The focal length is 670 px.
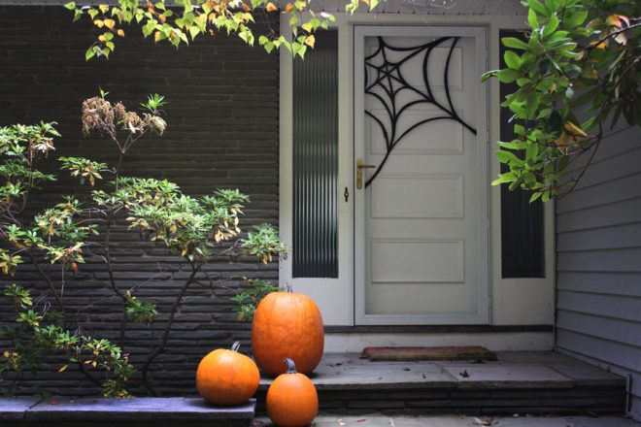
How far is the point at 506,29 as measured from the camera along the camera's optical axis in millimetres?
5340

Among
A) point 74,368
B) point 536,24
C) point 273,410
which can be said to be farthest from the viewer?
point 74,368

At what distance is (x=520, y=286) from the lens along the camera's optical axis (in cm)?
527

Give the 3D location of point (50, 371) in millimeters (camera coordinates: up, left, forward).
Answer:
(-1165, 1997, 4918)

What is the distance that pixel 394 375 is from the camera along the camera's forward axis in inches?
170

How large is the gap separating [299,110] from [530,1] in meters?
3.07

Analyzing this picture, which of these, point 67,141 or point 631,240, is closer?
point 631,240

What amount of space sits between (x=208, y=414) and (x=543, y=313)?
290 cm

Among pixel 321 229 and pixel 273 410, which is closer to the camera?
pixel 273 410

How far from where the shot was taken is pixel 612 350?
4.40 meters

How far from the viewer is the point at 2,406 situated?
3.66 m

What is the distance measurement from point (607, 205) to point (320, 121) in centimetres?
220

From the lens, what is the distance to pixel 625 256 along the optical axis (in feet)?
14.0

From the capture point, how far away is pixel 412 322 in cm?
525

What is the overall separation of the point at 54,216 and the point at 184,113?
1622 millimetres

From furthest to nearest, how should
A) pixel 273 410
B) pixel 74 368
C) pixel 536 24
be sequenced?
pixel 74 368 → pixel 273 410 → pixel 536 24

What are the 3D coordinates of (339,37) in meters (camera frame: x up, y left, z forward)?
(1.40, -0.15, 5.29)

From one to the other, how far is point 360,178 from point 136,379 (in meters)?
2.27

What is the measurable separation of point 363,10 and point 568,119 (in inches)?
117

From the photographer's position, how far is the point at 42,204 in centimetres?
498

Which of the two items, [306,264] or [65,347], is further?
[306,264]

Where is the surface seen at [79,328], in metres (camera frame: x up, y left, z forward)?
(-0.69, 1.44, 3.97)

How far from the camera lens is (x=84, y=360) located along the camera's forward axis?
15.6 feet
